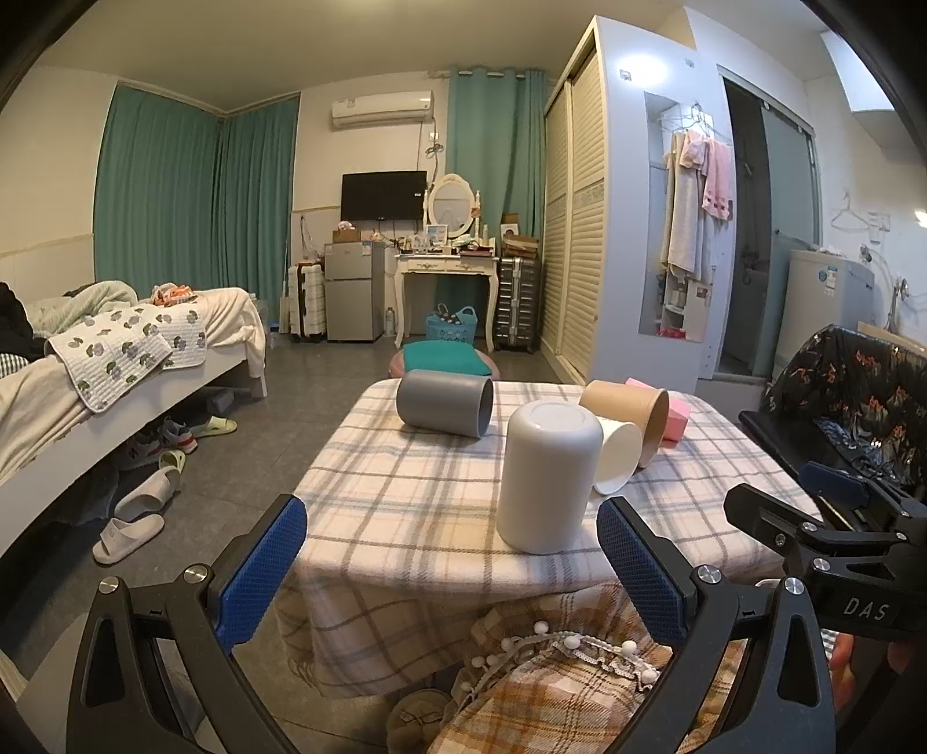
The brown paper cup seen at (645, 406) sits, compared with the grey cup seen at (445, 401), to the right in the photo.
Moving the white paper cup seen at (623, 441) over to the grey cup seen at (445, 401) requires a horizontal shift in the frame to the left.
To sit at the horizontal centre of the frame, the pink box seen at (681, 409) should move left.
